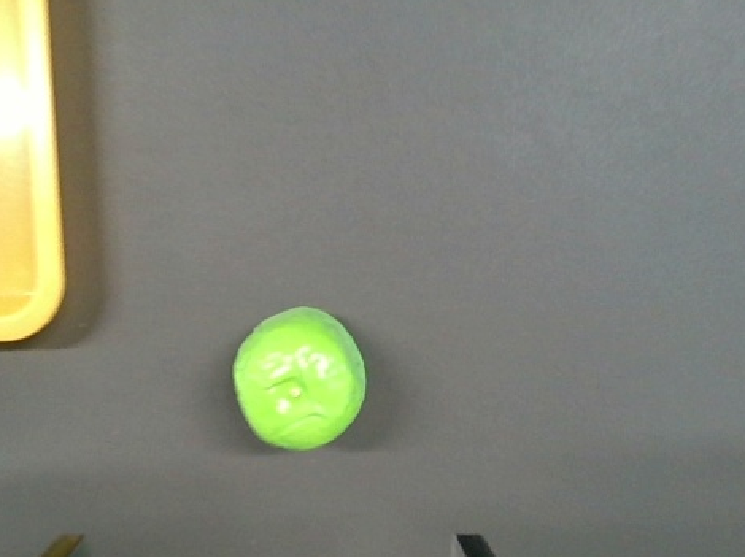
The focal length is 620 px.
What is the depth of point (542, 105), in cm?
34.7
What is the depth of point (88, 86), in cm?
35.6
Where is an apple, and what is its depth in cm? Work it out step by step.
Position in the image: (299, 380)
Edges: (240, 405), (361, 353)
Size in pixels = √((361 − 240)² + (405 − 353)²) = 132 px
Physical size ≈ 7.0 cm
Distance from the camera = focal length × physical size / size in pixels = 620 × 7.0 / 132 = 32.9 cm
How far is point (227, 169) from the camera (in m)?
0.359
